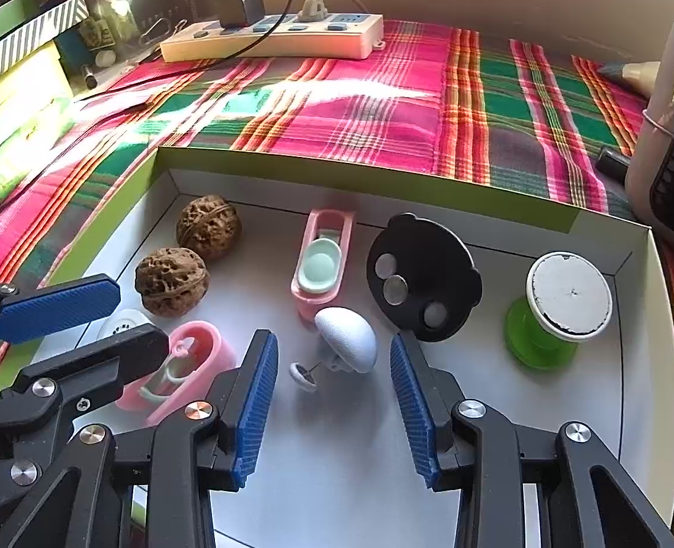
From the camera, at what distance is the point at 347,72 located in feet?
0.870

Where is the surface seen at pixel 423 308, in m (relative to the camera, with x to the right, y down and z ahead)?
(0.030, 0.012, 0.125)

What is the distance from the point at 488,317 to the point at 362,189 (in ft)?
0.241

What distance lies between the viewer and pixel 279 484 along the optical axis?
0.352ft

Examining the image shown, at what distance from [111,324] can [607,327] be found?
8.07 inches

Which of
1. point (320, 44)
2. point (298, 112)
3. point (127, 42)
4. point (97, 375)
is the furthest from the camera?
point (127, 42)

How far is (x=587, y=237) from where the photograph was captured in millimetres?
125

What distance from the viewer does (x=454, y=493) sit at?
10.1 cm

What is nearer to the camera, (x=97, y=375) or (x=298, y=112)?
(x=97, y=375)

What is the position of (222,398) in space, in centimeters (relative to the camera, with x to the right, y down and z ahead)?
(-2.8, 3.1, 8.4)

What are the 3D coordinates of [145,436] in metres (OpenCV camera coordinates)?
(-0.044, 0.039, 0.071)

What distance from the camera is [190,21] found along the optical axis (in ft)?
1.490

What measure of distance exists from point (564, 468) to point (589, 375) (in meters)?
0.075

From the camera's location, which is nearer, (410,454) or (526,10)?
(410,454)

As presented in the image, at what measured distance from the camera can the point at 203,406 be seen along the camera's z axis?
0.079m

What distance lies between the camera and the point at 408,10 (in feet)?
1.254

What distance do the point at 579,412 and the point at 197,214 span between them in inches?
6.88

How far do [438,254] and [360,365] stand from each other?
0.147 ft

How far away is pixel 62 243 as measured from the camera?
18.4 centimetres

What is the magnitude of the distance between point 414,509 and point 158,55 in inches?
20.46

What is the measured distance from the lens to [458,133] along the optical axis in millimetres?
208

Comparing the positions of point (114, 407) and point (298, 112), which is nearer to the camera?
point (114, 407)

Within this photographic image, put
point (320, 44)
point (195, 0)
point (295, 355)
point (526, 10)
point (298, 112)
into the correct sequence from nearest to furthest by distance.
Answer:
point (295, 355), point (298, 112), point (320, 44), point (526, 10), point (195, 0)
